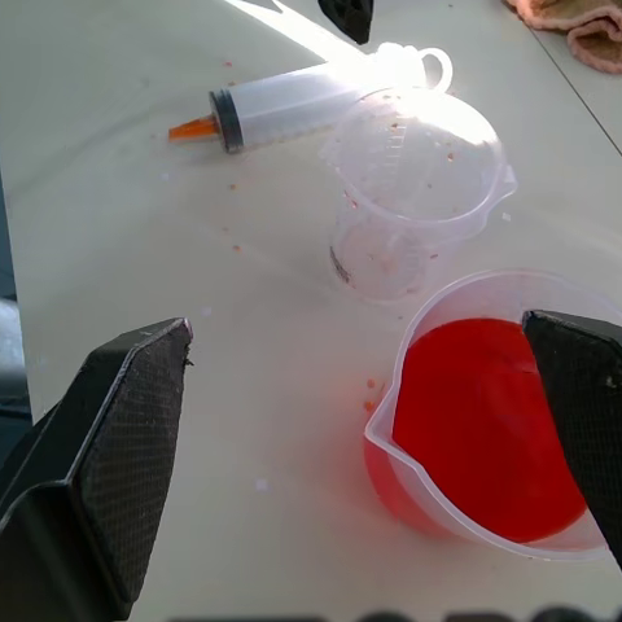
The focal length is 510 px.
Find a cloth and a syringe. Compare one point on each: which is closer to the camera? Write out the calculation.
Cloth: pixel (616, 35), depth ≈ 37.5 cm
Syringe: pixel (298, 103), depth ≈ 33.8 cm
Compare the depths: 33.8 < 37.5
Answer: syringe
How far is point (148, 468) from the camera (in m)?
0.074
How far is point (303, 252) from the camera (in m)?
0.305
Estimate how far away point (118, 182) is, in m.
0.324
